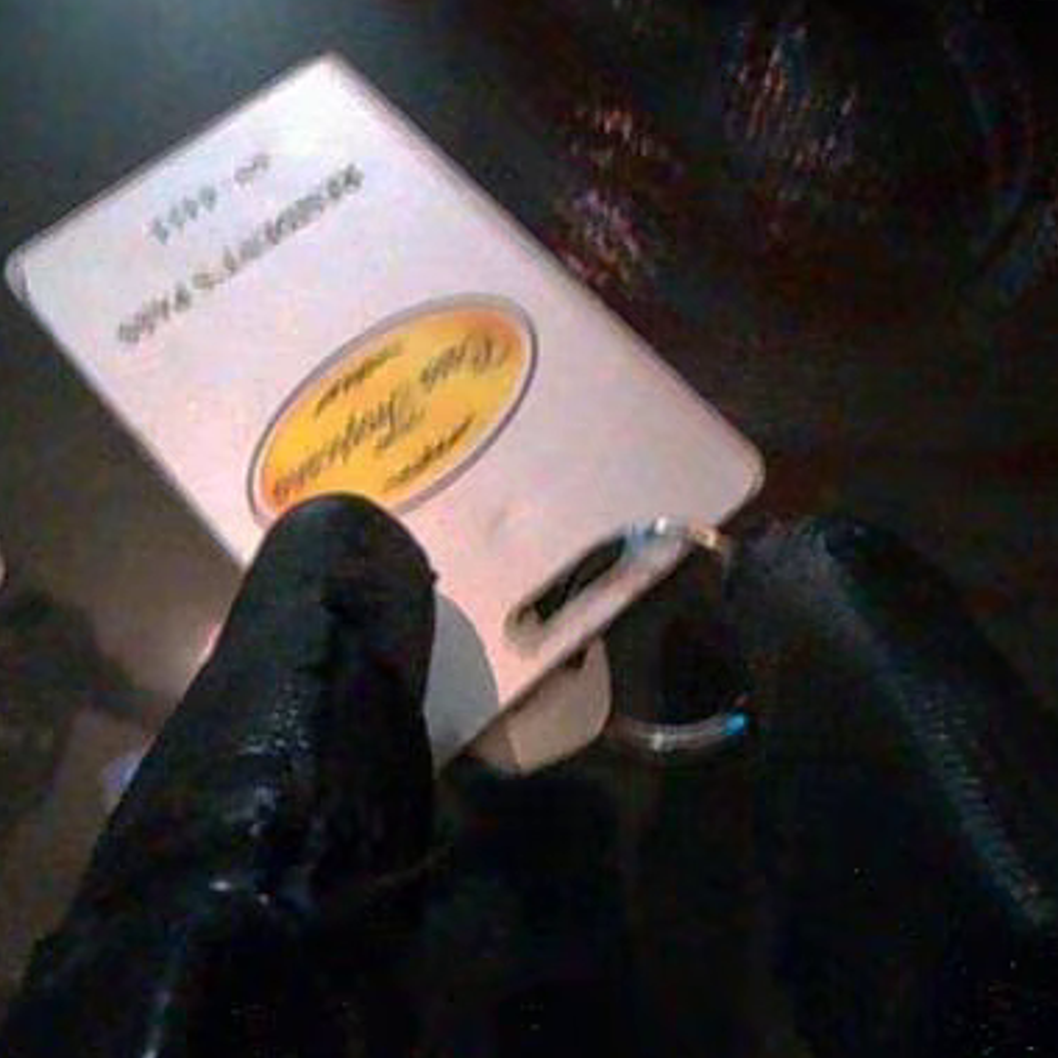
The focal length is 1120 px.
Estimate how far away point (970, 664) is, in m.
0.071
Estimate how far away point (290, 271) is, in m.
0.153
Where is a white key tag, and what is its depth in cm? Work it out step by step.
Position in the image: (363, 371)
Endpoints: (219, 538), (524, 233)
Apparent size = √((524 − 219)² + (538 − 233)²) = 431 px
Real size ≈ 5.9 cm
Depth = focal length × real size / apparent size = 1120 × 5.9 / 431 = 15.3 cm
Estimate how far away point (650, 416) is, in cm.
13.7
